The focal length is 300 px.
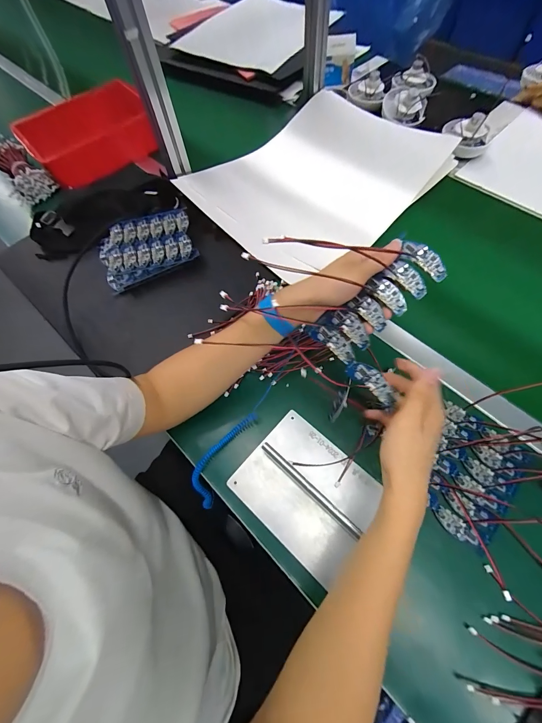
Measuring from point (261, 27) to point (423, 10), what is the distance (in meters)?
0.591

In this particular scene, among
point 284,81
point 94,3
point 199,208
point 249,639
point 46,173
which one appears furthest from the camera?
point 94,3

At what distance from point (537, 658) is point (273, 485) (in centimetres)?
33.3

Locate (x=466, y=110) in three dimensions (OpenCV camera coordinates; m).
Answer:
(0.441, -0.565, 0.678)

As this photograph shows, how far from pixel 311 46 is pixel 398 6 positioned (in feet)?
1.949

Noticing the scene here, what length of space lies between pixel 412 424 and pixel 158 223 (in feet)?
1.947

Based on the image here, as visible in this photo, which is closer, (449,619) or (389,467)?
(389,467)

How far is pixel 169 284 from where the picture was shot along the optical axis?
0.584 metres

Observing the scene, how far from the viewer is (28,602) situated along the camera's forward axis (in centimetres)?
18.1

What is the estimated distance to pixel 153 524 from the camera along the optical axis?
15.15 inches

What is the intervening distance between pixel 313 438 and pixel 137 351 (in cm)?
36.0

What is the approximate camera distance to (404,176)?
2.138 feet

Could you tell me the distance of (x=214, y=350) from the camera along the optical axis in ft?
1.344

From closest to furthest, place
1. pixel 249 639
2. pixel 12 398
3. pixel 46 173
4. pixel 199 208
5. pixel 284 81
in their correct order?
pixel 12 398
pixel 249 639
pixel 199 208
pixel 46 173
pixel 284 81

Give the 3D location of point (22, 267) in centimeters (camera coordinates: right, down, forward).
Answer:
(-52.1, -19.5, 63.8)

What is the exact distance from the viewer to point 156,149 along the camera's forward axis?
30.00 inches

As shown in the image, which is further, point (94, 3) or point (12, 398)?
point (94, 3)

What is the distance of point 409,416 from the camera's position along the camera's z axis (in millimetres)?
290

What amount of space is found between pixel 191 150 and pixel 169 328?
76.1 cm

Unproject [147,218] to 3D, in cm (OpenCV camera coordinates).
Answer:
(-25.2, -29.1, 61.9)

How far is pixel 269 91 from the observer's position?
2.876ft

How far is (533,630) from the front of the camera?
33.2 centimetres

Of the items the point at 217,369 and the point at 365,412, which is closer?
the point at 365,412
